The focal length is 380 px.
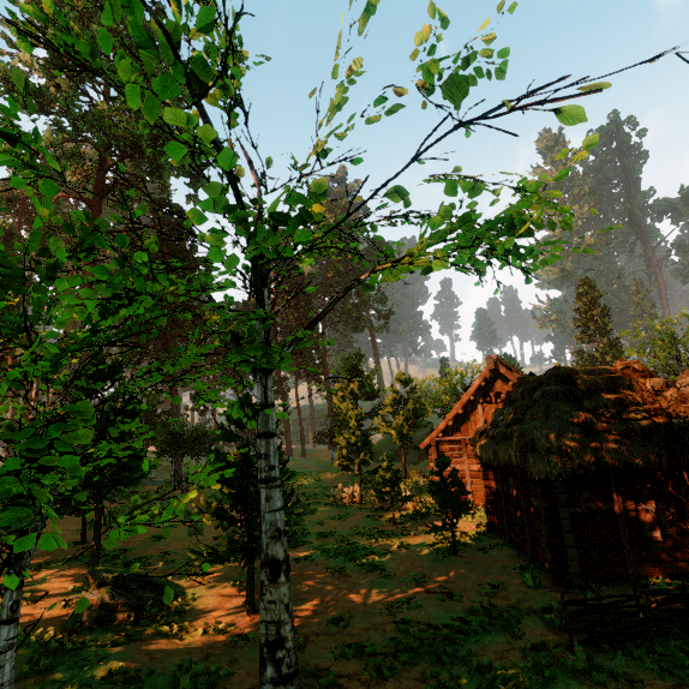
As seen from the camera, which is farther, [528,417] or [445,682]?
[528,417]

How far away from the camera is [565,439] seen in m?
11.4

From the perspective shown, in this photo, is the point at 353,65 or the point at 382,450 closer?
the point at 353,65

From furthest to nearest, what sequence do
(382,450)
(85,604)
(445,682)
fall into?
(382,450)
(445,682)
(85,604)

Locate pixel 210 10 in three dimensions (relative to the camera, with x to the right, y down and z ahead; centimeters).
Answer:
(-146, -362, 433)

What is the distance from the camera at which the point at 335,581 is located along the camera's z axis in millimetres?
12767

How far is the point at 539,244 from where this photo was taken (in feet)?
24.1

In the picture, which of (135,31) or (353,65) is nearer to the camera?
(135,31)

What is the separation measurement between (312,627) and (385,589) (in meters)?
3.07

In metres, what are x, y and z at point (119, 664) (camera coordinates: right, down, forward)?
(-4.65, 6.63, 7.67)

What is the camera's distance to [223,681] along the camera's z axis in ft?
24.2

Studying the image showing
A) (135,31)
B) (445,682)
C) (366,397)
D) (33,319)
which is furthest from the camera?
(366,397)

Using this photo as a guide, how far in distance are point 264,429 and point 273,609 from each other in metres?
3.03

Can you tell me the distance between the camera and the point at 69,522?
74.3 feet

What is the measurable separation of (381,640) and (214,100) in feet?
38.9

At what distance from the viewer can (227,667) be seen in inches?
300

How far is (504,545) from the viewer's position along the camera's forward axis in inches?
581

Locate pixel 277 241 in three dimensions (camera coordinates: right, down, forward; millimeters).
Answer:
(-1080, -1645, 6299)

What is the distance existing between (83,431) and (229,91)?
13.7 feet

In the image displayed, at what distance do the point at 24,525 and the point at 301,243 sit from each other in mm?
5117

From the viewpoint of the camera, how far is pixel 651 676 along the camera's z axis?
274 inches

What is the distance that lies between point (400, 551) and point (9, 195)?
2495 inches

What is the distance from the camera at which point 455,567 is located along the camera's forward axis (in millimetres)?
13075
